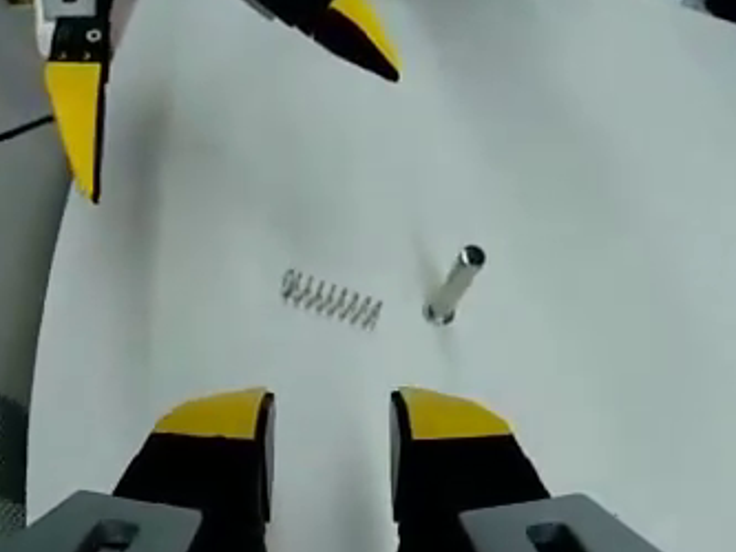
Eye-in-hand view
The surface at (392, 369) — depth?
=> approximately 9.0 inches
Pick the farther one: the surface at (54, 186) or the surface at (403, 118).
=> the surface at (403, 118)
What depth does the camera see the surface at (45, 193) at?
=> approximately 9.8 inches
In this picture, how far from the camera is the surface at (268, 82)?
=> approximately 13.0 inches
What's the range from the camera to the surface at (104, 202)?
=> approximately 9.9 inches
Find the distance between the surface at (317, 168) and the camera.
=> approximately 11.4 inches
I need the actual distance from the surface at (54, 186) to the surface at (392, 369), not the on-screen one.
=> approximately 9.5 inches
